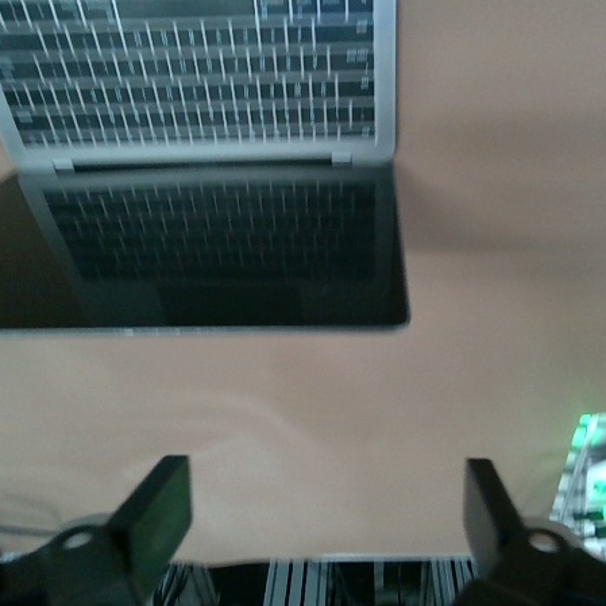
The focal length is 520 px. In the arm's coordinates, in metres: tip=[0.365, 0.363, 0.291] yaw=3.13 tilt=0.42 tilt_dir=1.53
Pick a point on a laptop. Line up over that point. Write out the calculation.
Laptop: pixel (193, 109)
Going straight down, the gripper lands at: (346, 258)
Gap right in the image ~ -0.117 m
Gap up in the image ~ 0.052 m
Image right, in the arm's axes = (cos(yaw), sin(yaw)) = (cos(3.13), sin(3.13)) = (-1.000, 0.012)
Image up, in the arm's axes = (-sin(yaw), cos(yaw)) = (-0.012, -1.000)
Move = gap right * image right + gap up * image up = -0.117 * (-1.000, 0.012) + 0.052 * (-0.012, -1.000) = (0.116, -0.053) m
Target = tip + move = (0.365, 0.363) + (0.116, -0.053) = (0.481, 0.310) m
Distance to move = sqrt(0.116**2 + (-0.053)**2) = 0.128 m
Already lined up (within 0.02 m)? 0.128 >= 0.02, so no
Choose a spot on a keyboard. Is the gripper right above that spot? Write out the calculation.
Keyboard: pixel (262, 65)
Going straight down, the gripper lands at: (346, 258)
Gap right in the image ~ -0.062 m
Gap up in the image ~ 0.082 m
Image right, in the arm's axes = (cos(yaw), sin(yaw)) = (cos(3.13), sin(3.13)) = (-1.000, 0.012)
Image up, in the arm's axes = (-sin(yaw), cos(yaw)) = (-0.012, -1.000)
Move = gap right * image right + gap up * image up = -0.062 * (-1.000, 0.012) + 0.082 * (-0.012, -1.000) = (0.061, -0.083) m
Target = tip + move = (0.365, 0.363) + (0.061, -0.083) = (0.426, 0.280) m
Distance to move = sqrt(0.061**2 + (-0.083)**2) = 0.103 m
Lined up (within 0.02 m)? 0.103 >= 0.02, so no
